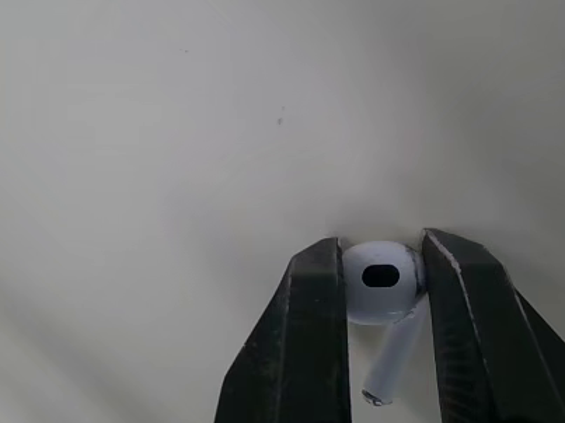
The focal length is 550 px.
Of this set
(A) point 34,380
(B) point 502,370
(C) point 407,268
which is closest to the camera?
(B) point 502,370

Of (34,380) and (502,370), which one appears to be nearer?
(502,370)

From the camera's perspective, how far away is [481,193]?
10.3 cm

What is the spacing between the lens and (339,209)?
111 mm

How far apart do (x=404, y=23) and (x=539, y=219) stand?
4.5cm

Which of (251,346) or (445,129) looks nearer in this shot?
(251,346)

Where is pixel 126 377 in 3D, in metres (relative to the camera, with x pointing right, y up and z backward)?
(-0.039, -0.042, -0.145)

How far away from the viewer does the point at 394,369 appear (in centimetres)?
10.7

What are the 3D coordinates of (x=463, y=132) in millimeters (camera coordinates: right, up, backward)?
(34, 15, -100)

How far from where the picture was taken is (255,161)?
112 mm

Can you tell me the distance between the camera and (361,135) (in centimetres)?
10.5

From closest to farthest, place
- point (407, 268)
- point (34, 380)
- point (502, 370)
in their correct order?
point (502, 370)
point (407, 268)
point (34, 380)

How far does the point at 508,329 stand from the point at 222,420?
36 millimetres

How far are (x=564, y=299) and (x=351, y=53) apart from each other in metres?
0.064

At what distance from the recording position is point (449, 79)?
0.098 metres

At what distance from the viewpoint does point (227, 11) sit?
0.105 m

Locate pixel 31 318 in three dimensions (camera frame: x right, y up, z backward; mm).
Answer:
(-64, -27, -147)

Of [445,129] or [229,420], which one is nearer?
[229,420]

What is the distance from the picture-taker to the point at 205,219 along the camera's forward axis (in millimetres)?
119

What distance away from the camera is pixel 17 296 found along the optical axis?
0.146m

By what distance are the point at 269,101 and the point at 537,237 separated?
5.9 centimetres

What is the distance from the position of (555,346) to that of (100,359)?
4.52 inches
